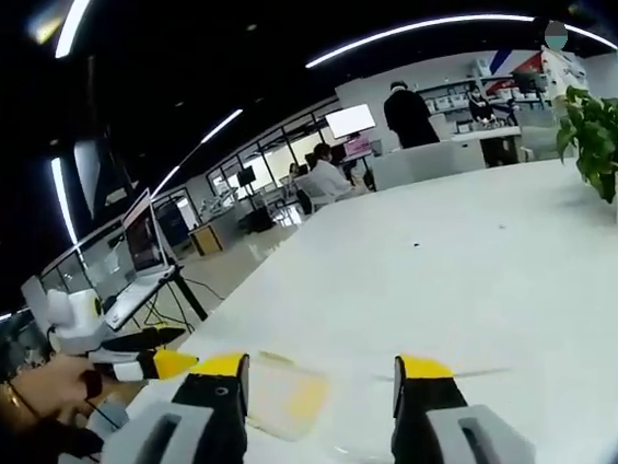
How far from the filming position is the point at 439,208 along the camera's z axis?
1.955 ft

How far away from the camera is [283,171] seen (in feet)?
17.757

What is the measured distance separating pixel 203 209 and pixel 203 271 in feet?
5.950

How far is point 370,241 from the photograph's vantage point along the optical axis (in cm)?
58.5

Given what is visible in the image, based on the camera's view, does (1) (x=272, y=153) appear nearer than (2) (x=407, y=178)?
No

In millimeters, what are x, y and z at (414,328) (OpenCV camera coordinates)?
(141, 129, 267)

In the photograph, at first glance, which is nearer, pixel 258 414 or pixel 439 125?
pixel 258 414

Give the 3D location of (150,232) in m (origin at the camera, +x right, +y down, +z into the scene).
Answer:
(-0.460, -0.006, 0.553)

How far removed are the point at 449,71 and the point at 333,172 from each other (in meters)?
3.617

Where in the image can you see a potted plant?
[613,146]

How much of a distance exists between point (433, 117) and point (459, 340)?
2712 mm

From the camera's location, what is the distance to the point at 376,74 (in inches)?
148.75

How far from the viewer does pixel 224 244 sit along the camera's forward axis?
449.5 cm

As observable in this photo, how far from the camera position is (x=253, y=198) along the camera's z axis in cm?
518.6

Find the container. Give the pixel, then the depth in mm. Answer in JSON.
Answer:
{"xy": [290, 397], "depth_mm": 237}

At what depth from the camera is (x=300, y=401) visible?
22.8 centimetres

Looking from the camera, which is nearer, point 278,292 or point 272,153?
point 278,292

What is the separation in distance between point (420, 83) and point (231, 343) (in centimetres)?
496.1

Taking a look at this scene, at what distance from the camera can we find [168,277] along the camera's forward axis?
0.537 meters
